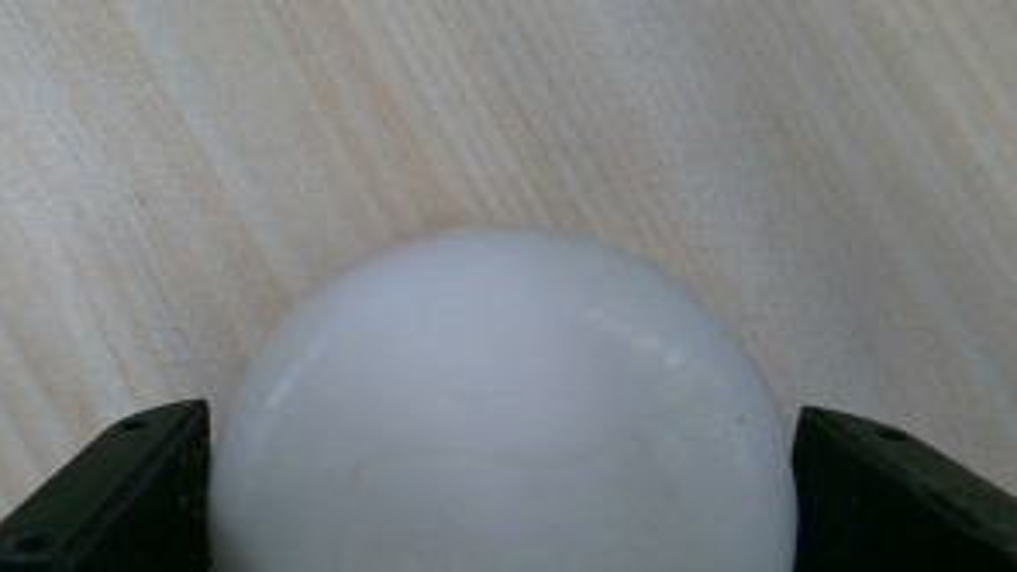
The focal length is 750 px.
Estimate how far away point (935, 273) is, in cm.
11.1
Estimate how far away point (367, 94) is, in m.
0.110
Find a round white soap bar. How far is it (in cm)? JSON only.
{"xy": [501, 484], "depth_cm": 7.7}
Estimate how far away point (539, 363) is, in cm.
7.8
